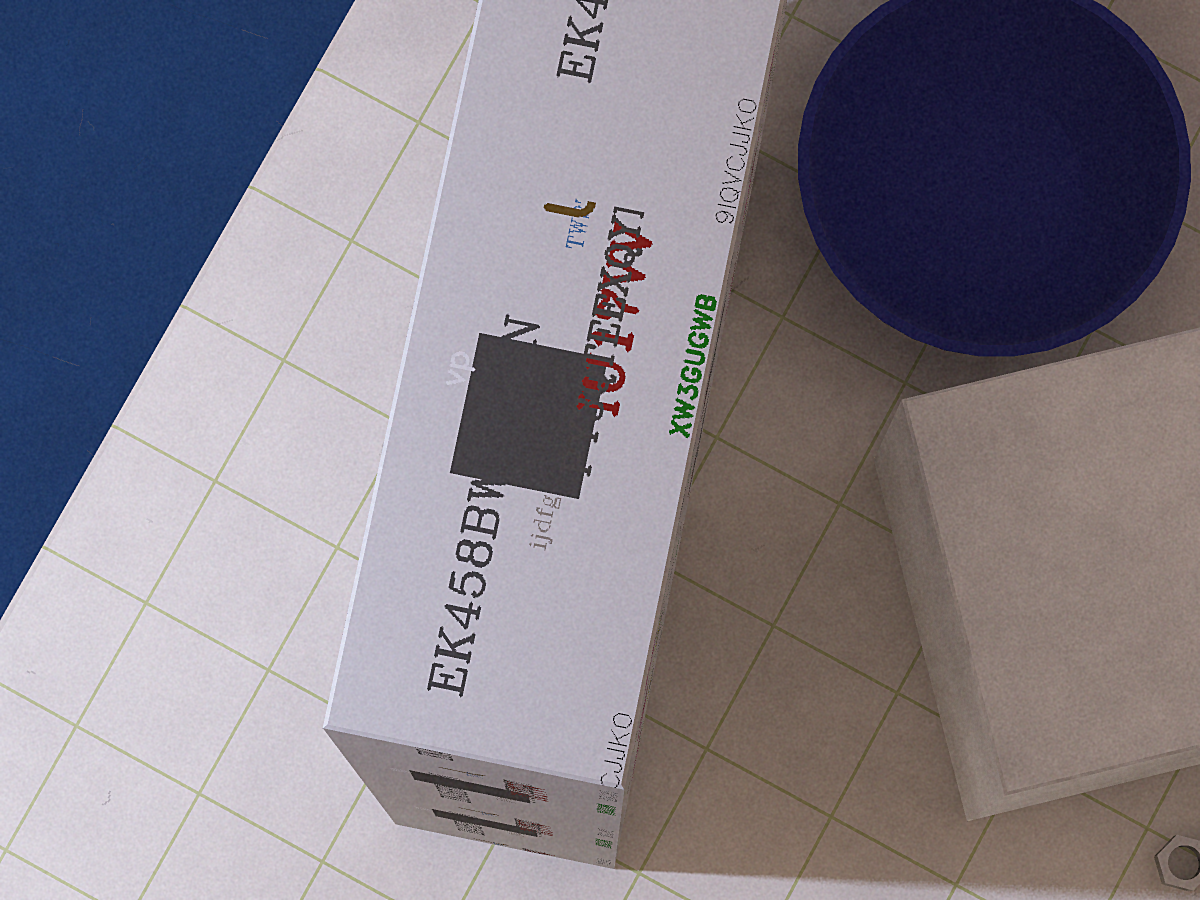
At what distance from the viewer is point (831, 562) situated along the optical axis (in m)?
1.057

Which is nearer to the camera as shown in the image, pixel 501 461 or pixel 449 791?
pixel 501 461

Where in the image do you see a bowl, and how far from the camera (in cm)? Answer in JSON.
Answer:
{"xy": [994, 170], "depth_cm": 106.9}

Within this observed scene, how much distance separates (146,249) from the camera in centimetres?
187.6

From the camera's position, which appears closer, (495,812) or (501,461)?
(501,461)

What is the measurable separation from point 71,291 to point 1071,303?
90.0 cm

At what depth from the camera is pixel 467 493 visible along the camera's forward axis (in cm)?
76.3

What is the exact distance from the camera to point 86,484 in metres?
1.059

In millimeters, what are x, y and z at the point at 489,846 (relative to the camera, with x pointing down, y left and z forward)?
(102, 29, 1045)

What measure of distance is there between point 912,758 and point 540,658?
1.008ft

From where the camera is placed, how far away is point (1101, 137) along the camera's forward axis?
3.495 ft

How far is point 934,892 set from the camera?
104.3 cm

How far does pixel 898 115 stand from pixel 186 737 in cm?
24.8

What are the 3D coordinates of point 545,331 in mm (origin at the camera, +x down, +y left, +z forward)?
(-23, 10, 768)

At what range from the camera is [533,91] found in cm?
77.5

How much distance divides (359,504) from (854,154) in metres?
0.159

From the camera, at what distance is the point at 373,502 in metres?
0.763

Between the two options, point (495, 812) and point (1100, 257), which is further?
point (1100, 257)
